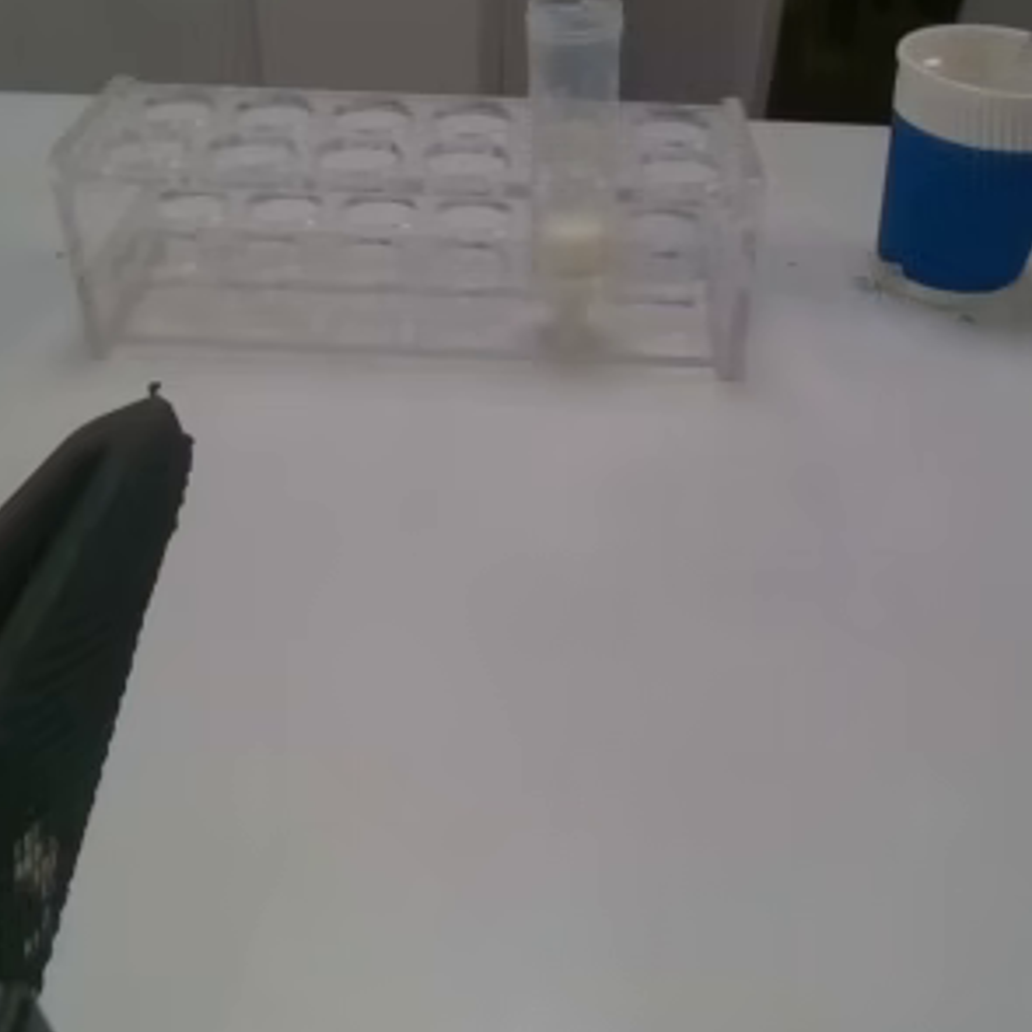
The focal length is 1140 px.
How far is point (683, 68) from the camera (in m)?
1.240
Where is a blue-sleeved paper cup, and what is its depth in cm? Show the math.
Position in the image: (988, 138)
Opposite edges: (980, 293), (1009, 29)
Apparent size = √((1009 - 980)² + (293 - 29)²) = 266 px
Actual size ≈ 10.4 cm
Distance = focal length × actual size / apparent size = 1140 × 10.4 / 266 = 44.6 cm
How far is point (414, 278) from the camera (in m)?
0.396
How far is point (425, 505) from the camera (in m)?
0.354
